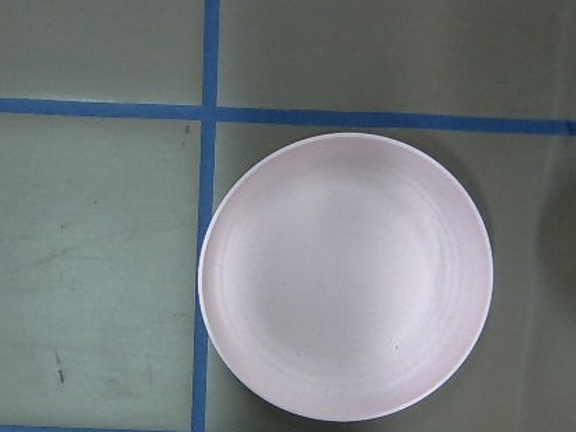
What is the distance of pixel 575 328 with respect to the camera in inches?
19.05

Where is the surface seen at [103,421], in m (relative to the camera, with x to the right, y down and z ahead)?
(-0.139, 0.155, 0.468)

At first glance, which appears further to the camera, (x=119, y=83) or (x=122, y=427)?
(x=122, y=427)

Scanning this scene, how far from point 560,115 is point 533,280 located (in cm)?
11.8

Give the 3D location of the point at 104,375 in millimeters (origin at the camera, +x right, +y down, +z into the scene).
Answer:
(-136, 119, 464)

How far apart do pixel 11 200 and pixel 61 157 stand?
48 mm

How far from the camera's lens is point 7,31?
16.88 inches

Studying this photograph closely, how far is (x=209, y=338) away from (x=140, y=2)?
9.52 inches

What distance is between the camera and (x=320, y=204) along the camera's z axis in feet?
1.49

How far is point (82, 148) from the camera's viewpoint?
442 millimetres

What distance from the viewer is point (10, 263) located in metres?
0.45

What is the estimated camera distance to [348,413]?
45.6 cm

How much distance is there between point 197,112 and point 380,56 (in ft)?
0.43

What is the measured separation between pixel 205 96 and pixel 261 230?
0.332 ft

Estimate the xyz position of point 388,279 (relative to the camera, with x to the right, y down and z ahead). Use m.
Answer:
(0.072, 0.045, 0.466)

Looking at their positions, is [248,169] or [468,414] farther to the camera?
[468,414]

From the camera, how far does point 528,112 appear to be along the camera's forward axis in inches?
18.15

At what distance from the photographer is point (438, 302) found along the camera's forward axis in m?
0.47

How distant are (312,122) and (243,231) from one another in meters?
0.09

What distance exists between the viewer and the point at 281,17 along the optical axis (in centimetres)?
44.1
